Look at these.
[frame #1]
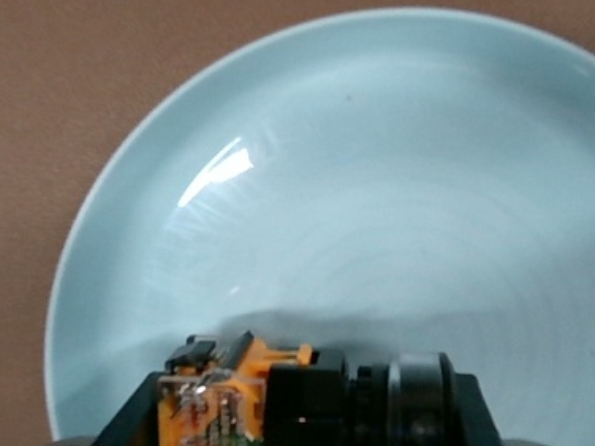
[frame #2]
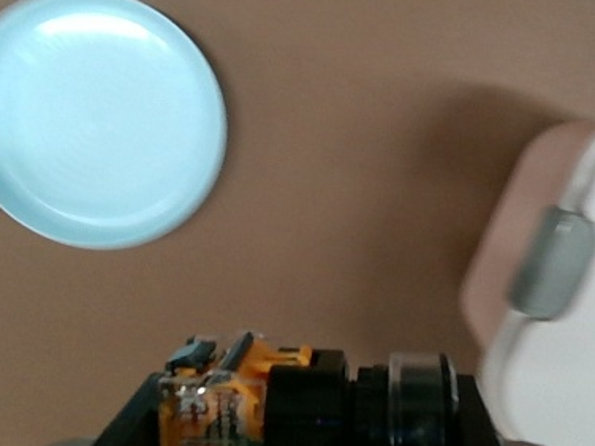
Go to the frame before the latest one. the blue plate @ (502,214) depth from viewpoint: 6.4 inches
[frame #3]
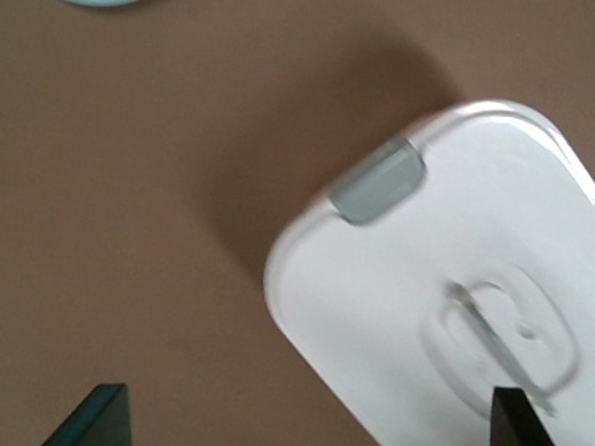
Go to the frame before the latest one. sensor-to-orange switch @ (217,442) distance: 5.4 inches
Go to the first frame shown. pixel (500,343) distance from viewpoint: 6.6 inches
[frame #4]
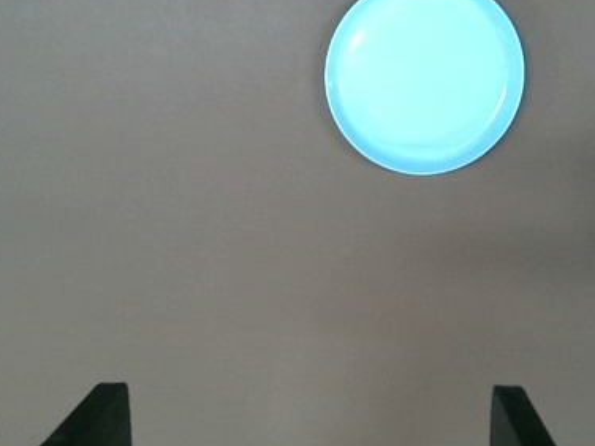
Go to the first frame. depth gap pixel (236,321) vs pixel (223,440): 1.5 inches
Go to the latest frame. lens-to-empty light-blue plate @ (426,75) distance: 22.6 inches
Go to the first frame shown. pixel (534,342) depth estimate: 6.5 inches
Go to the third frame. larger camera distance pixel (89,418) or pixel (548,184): Pixel (548,184)
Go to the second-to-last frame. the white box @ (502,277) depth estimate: 16.9 inches
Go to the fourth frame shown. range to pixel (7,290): 27.8 inches
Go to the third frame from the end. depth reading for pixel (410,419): 5.2 inches
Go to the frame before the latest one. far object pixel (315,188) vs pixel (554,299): Pixel (315,188)
